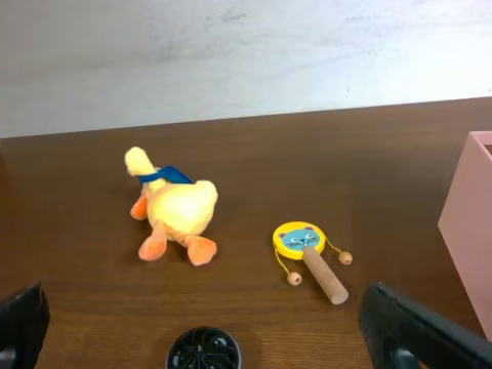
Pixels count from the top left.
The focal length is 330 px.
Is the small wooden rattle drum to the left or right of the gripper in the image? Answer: right
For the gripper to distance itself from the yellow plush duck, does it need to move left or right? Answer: right
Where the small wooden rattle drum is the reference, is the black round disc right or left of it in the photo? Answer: left
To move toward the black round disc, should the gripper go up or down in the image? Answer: down
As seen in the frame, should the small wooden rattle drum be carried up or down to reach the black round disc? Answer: down
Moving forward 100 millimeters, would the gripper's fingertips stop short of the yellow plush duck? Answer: yes
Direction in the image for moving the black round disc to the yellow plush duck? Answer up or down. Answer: up
